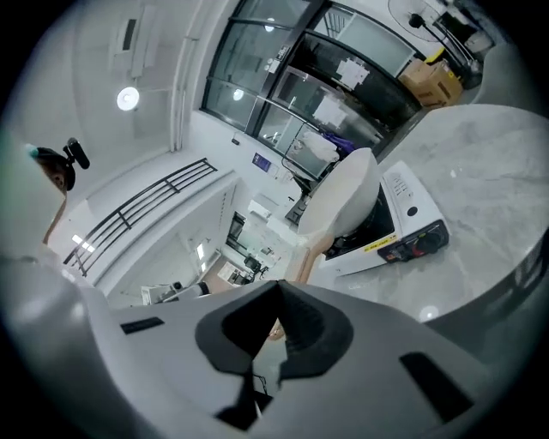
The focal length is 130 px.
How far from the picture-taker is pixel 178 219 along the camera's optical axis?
2.00m

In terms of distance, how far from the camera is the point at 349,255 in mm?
271

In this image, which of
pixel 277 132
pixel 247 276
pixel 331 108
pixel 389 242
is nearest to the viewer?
pixel 389 242

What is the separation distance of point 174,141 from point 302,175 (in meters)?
3.95

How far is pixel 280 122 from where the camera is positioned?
96.44 inches

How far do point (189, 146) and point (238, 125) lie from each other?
1.92 m

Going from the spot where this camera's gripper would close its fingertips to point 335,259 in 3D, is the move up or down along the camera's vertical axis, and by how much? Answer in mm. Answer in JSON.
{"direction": "down", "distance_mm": 53}

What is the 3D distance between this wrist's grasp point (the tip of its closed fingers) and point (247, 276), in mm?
6093

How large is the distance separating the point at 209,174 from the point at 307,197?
8.648 feet

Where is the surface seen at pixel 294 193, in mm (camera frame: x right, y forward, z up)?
(392, 3028, 600)

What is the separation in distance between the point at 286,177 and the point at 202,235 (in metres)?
3.33

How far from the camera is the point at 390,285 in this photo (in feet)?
0.64

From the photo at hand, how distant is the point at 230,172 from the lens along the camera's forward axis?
3312 millimetres

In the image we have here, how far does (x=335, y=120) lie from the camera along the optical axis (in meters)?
1.97

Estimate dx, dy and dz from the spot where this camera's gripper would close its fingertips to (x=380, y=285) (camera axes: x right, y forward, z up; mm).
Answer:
(224, 108, -91)

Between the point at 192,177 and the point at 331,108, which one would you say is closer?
the point at 331,108

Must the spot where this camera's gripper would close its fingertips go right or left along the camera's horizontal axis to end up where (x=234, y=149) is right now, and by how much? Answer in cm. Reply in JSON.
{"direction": "left", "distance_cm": 108.4}

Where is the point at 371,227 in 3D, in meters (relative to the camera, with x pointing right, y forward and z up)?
(0.207, 0.250, -0.020)

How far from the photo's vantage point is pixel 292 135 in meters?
2.55

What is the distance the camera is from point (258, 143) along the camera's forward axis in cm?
275.6

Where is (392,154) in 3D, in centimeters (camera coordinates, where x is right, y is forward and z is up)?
(50.0, 42.3, 28.0)

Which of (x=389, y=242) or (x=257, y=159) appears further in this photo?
(x=257, y=159)

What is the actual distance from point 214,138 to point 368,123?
354.0 cm

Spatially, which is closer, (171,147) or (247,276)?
(171,147)

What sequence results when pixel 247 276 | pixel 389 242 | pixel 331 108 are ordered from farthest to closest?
pixel 247 276 → pixel 331 108 → pixel 389 242

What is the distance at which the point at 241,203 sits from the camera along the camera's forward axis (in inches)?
159.68

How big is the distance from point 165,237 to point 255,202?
213.7cm
